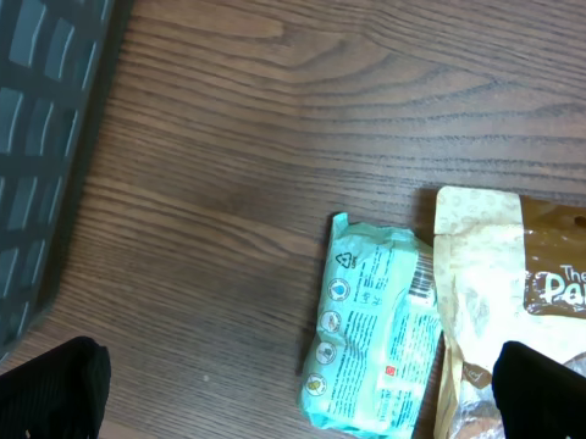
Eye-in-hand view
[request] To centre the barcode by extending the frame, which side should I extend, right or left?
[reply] right
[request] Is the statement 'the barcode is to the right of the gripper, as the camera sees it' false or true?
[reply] true
